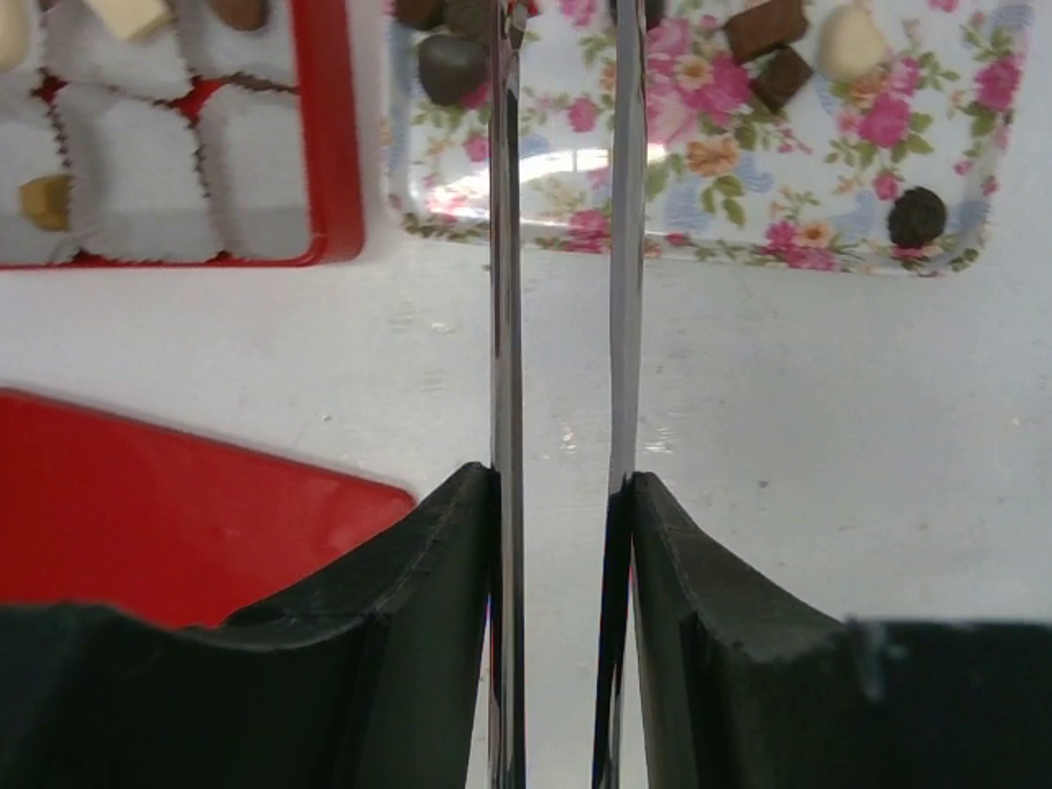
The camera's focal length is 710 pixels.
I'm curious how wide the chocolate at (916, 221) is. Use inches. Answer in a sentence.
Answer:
The span of the chocolate at (916, 221) from edge to edge is 1.0 in.
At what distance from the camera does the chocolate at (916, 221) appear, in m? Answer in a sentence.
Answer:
The estimated depth of the chocolate at (916, 221) from the camera is 0.342 m.
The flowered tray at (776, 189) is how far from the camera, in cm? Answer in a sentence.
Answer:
The flowered tray at (776, 189) appears at a camera distance of 35.3 cm.
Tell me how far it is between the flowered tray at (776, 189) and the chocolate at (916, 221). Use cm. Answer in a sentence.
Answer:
The actual distance between the flowered tray at (776, 189) and the chocolate at (916, 221) is close to 6.8 cm.
